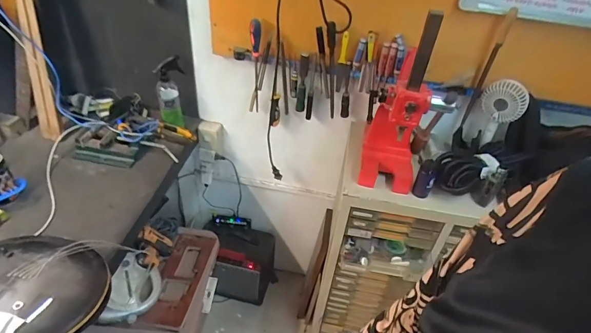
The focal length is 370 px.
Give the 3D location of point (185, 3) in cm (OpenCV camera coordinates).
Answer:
(-30.2, -44.7, 103.3)

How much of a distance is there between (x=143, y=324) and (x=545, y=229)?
1.16m

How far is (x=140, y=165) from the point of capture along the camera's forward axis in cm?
110.6

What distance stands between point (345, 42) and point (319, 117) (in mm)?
247

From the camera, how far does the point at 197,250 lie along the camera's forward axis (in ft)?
4.44

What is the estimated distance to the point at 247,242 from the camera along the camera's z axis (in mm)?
1516

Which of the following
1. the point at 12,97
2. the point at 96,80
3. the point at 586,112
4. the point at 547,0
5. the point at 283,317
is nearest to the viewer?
the point at 547,0

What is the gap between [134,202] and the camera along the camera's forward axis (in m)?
1.03

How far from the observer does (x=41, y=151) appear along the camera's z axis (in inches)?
46.91

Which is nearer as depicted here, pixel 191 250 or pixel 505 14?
pixel 505 14

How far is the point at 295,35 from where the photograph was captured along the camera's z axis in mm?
936

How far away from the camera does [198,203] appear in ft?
5.10

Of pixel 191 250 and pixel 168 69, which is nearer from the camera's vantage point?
pixel 168 69

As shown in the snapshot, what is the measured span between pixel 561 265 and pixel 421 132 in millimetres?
844

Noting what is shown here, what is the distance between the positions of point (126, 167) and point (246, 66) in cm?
46.2

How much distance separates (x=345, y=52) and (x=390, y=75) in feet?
0.49

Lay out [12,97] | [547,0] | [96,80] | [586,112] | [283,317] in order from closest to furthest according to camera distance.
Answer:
[547,0] < [586,112] < [12,97] < [96,80] < [283,317]

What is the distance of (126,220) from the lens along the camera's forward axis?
1.01 metres

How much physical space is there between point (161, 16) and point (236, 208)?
78.3 cm

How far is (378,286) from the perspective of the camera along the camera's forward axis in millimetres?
1144

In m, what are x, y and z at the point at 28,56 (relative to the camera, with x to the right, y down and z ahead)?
(-0.739, -0.304, 1.040)

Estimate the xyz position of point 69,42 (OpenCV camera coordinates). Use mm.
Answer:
(-723, -395, 1196)
